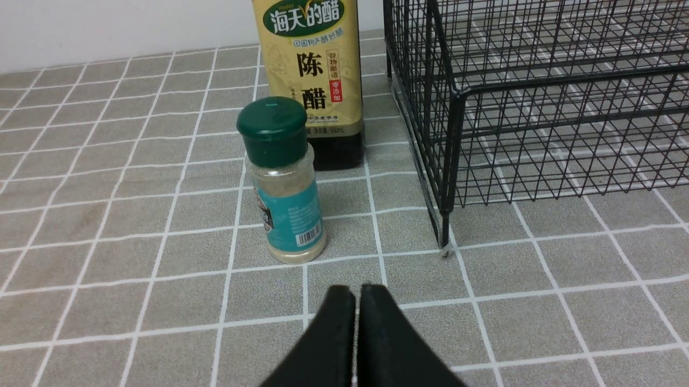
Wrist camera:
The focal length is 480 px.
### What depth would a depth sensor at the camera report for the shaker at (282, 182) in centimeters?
25.6 cm

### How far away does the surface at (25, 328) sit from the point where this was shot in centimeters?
28.2 cm

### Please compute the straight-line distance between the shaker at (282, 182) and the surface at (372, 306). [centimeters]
16.3 cm

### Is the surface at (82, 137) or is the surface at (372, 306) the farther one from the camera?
the surface at (82, 137)

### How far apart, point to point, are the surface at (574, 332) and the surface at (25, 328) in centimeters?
30.5 cm

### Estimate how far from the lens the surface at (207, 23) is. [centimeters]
53.2 cm

